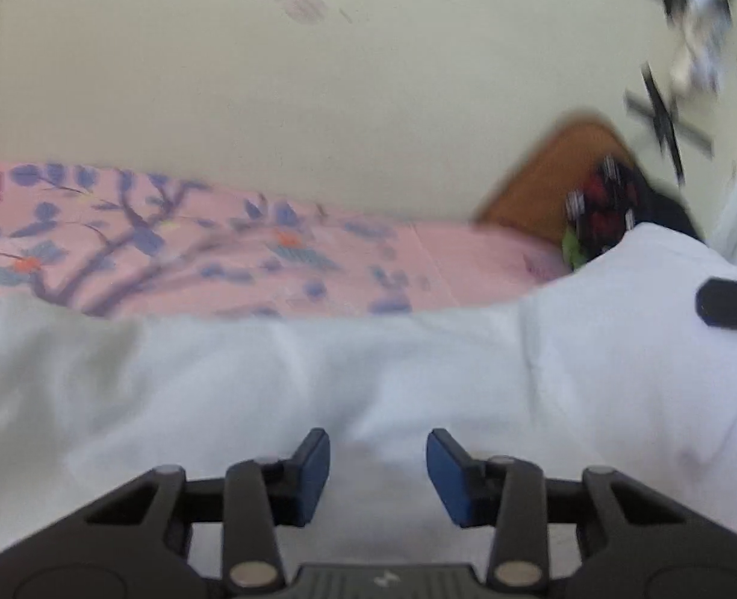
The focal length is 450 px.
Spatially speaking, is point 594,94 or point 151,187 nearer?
point 151,187

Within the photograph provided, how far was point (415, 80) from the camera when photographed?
0.431m

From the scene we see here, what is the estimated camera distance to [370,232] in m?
0.452

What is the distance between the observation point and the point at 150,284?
0.270 m

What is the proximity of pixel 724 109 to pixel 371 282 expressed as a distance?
2.176 ft

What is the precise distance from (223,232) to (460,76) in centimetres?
29.6

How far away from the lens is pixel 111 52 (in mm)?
345

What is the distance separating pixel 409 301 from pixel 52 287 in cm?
25.6

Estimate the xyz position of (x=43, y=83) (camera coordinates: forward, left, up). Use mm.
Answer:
(336, 339, 232)

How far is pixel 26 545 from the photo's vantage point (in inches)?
2.01

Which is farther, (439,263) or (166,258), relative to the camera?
(439,263)

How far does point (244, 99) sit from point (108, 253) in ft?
0.701

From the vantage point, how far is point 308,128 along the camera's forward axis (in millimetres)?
438

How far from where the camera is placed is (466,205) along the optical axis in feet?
1.720

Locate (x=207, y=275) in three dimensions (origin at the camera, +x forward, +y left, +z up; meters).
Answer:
(0.300, 0.112, 0.018)

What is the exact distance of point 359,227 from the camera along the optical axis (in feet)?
1.501

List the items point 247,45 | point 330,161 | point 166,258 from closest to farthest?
point 166,258, point 247,45, point 330,161
